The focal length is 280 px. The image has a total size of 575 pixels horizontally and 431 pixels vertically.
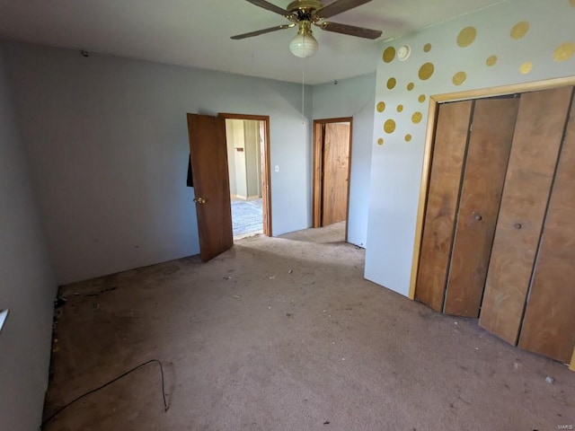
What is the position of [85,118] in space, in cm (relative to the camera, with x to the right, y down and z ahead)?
(-212, -102, 297)

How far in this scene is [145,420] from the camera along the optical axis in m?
1.63

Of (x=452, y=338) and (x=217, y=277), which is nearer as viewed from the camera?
(x=452, y=338)

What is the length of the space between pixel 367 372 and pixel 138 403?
1.50 meters

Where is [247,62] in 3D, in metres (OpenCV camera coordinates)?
(-0.47, -1.79, 3.31)

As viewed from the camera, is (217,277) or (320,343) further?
(217,277)

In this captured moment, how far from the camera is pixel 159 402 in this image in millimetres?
1749

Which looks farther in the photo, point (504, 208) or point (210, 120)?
point (210, 120)

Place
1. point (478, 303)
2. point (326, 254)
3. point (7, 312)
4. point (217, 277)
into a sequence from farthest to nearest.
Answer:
point (326, 254)
point (217, 277)
point (478, 303)
point (7, 312)

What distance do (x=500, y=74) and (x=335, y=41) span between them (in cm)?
138

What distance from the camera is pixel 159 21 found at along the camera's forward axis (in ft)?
7.14

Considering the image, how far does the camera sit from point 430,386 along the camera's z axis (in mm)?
1849

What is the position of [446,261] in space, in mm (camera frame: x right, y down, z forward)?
(1439, 420, 2564)

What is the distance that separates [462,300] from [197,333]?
2347 millimetres

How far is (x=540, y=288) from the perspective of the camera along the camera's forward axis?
2.03 metres

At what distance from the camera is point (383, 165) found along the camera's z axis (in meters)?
2.89

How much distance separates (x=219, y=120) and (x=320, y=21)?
2167mm

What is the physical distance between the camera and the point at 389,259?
3023mm

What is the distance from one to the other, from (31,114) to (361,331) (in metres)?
3.67

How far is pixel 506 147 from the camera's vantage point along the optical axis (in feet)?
6.99

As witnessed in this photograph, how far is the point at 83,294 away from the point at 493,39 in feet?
14.1

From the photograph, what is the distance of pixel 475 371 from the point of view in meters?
1.97

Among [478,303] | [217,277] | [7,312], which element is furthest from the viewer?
[217,277]
